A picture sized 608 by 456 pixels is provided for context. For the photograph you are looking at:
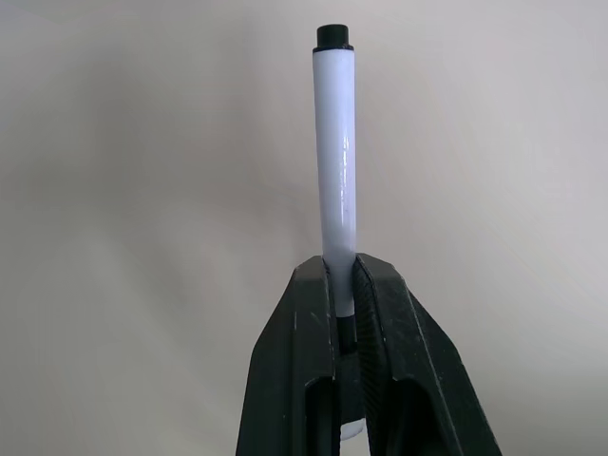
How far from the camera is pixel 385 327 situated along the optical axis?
6.7 centimetres

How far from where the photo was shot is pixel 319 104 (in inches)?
3.35

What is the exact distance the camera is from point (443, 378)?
0.201ft

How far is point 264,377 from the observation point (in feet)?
0.204

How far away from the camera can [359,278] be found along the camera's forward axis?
0.281 ft

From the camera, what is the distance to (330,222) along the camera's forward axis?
92 millimetres

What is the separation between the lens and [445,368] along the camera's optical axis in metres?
0.063

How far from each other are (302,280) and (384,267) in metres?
0.019

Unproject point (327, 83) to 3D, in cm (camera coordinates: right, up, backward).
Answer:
(0.4, 3.3, -8.3)

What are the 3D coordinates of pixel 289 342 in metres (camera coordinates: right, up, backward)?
(-0.003, -0.020, -0.066)

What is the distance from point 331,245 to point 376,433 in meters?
0.043

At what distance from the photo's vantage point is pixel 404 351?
0.208 feet
